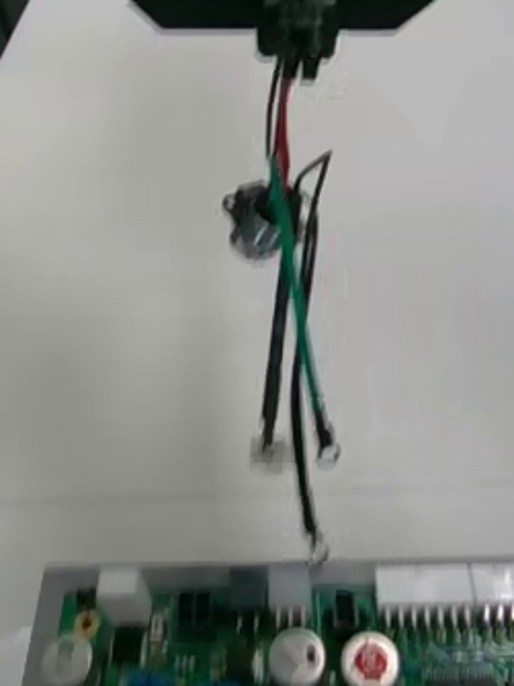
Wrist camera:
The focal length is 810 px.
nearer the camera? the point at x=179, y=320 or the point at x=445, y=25 the point at x=179, y=320
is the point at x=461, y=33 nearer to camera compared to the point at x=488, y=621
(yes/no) no
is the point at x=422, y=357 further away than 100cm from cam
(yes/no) no
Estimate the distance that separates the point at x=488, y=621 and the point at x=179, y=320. 37cm
